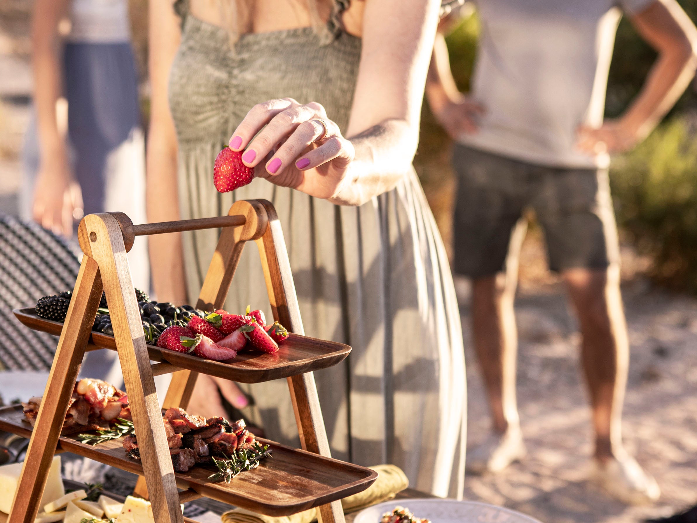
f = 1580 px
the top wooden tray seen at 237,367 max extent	27 cm
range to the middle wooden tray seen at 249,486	128 cm
